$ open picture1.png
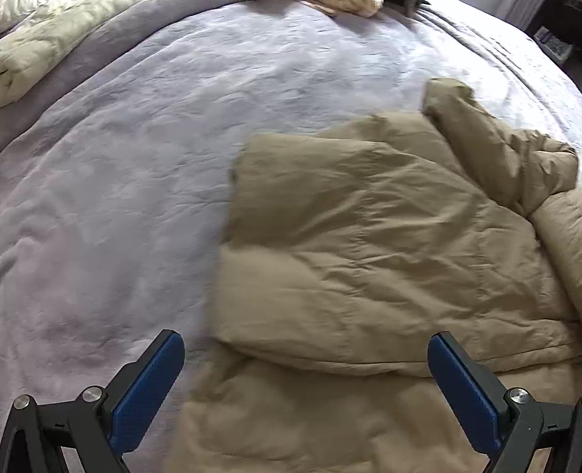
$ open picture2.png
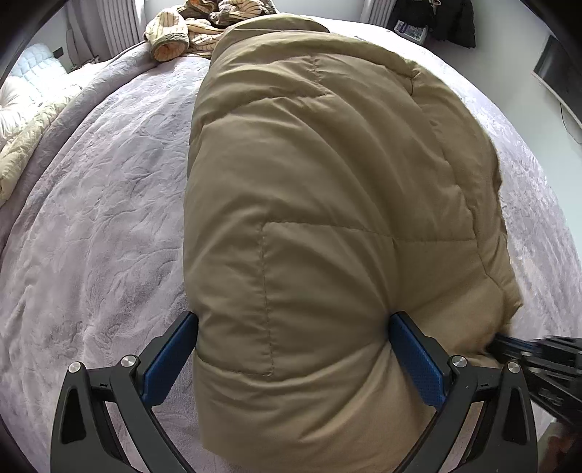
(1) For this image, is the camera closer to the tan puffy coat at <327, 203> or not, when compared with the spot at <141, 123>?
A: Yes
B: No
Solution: A
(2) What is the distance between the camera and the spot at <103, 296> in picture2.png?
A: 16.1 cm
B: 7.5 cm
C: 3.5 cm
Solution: A
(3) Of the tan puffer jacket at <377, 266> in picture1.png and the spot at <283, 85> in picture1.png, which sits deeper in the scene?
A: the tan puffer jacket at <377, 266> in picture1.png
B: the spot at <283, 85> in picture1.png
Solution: B
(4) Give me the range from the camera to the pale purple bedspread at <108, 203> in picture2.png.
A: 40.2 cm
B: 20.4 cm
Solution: B
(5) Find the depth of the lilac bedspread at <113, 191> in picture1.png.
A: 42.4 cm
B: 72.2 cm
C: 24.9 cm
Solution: C
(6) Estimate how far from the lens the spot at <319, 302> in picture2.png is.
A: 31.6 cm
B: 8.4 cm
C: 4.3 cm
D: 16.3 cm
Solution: B
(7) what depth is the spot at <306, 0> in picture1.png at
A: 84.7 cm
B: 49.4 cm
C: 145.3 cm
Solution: B
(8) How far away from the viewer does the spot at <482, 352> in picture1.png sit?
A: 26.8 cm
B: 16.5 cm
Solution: B
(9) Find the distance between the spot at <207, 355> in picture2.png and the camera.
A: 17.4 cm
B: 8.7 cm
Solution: B
